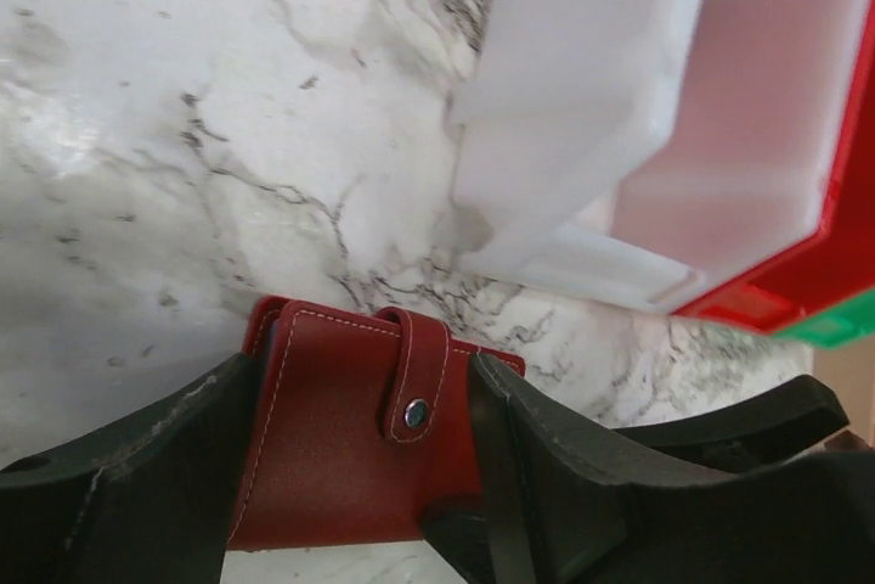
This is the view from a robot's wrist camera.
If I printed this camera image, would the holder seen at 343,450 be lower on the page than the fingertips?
yes
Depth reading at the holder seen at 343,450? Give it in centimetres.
15.5 cm
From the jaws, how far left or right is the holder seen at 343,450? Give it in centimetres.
left 0.6 cm
